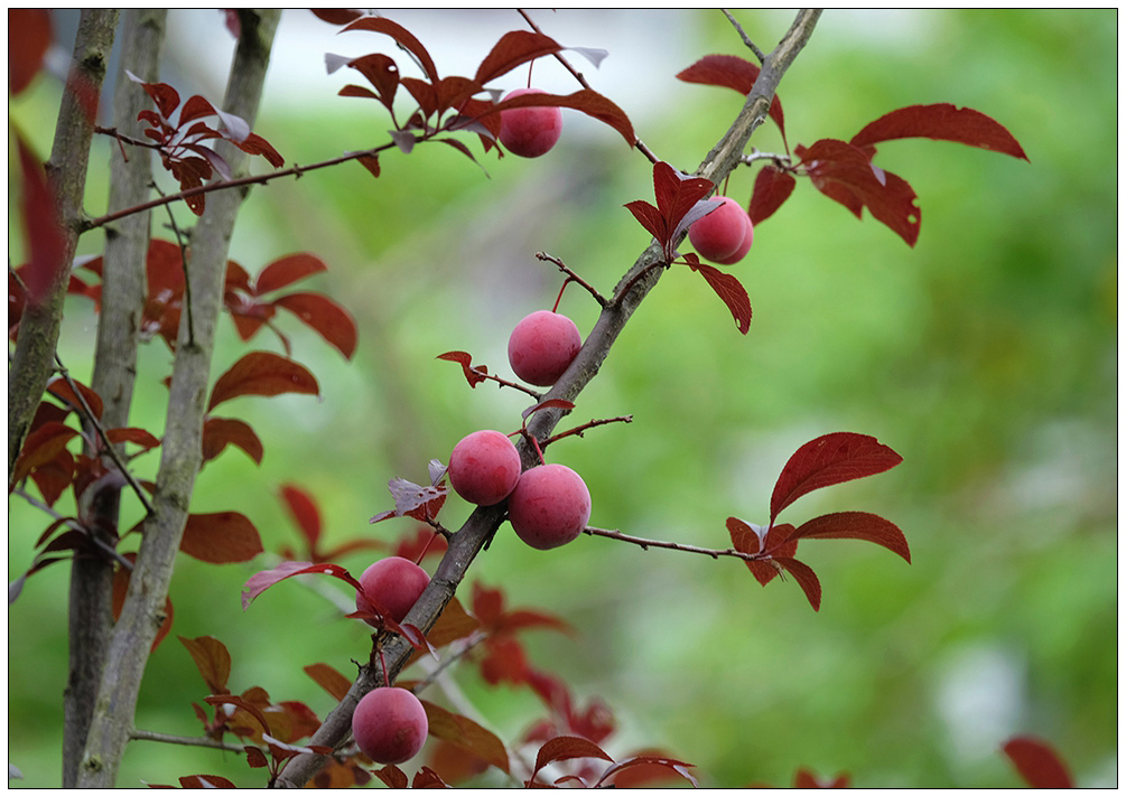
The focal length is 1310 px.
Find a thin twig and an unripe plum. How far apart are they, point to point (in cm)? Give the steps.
Thin twig: at (671, 545), depth ≈ 45.2 cm
Unripe plum: at (548, 506), depth ≈ 43.7 cm
Difference across the image ≈ 4.5 cm
Depth difference = 45.2 − 43.7 = 1.5 cm
Distance = √(difference across the image² + depth difference²) = √(4.5² + 1.5²) = 4.7 cm
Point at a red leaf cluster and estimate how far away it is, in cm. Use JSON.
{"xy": [831, 526], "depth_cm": 49.5}
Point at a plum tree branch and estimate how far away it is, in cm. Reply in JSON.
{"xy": [549, 415], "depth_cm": 46.8}
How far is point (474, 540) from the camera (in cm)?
44.6
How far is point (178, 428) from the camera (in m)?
0.604
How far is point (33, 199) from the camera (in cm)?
34.3
